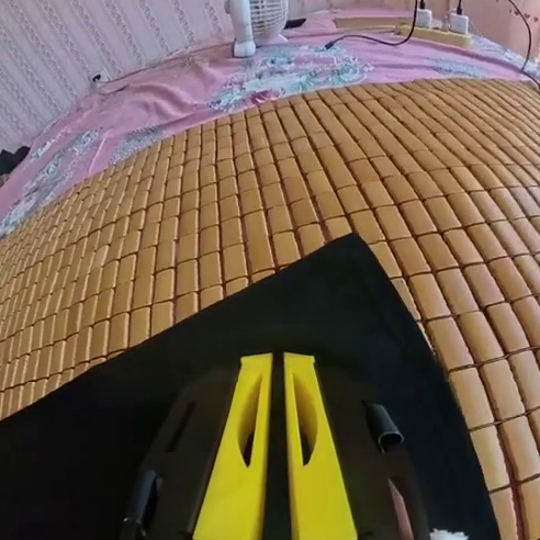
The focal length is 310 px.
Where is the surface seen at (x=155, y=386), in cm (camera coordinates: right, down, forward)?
(-9.2, 8.7, 21.9)

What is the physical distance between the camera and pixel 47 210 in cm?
52.2

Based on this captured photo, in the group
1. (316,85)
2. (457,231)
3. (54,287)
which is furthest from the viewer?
(316,85)

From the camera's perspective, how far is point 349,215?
0.281 m

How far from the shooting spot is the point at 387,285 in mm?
221

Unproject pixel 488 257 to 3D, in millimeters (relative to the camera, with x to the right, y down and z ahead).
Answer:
(177, -21, 218)

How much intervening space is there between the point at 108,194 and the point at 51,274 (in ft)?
0.496

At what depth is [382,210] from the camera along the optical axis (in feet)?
0.903

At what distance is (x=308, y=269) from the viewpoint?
24.9 cm

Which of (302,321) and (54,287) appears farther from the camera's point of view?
(54,287)

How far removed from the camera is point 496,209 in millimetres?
248

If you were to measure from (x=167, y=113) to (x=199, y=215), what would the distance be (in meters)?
0.398

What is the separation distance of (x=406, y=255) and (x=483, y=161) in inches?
7.06

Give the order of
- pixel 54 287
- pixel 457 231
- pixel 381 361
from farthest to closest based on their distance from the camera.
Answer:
pixel 54 287 → pixel 457 231 → pixel 381 361

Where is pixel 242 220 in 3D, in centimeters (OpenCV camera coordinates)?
(-2.8, -5.1, 31.7)

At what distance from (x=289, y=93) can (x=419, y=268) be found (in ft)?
1.362

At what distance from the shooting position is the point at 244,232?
1.000ft

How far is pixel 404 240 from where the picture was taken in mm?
247

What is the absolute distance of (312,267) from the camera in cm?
25.0

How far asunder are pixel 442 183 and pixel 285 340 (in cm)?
22.3

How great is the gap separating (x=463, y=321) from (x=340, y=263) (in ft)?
0.338

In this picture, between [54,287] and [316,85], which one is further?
[316,85]
